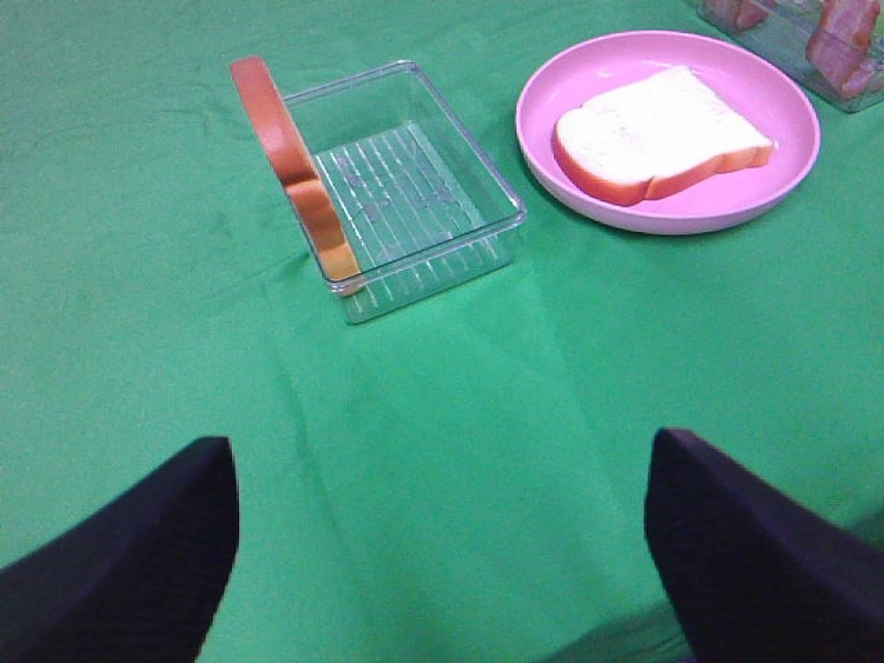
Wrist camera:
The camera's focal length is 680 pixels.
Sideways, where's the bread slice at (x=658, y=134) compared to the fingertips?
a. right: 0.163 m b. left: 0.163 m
a.

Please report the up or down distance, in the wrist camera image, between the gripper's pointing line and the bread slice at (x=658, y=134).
up: 0.010 m

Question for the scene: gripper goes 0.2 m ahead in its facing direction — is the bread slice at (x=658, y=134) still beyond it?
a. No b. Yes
b.

